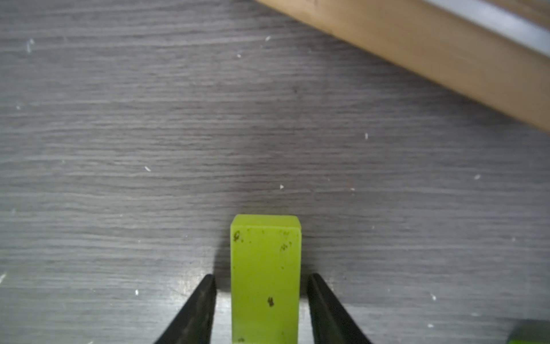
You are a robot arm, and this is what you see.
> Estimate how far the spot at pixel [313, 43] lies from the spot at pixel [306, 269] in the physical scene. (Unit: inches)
3.7 inches
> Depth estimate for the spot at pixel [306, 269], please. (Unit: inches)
3.6 inches
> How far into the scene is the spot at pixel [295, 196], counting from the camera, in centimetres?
8.7 centimetres
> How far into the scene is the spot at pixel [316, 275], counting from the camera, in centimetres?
8.9 centimetres
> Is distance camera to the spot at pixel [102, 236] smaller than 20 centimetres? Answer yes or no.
yes
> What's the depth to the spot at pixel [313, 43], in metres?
0.079 metres
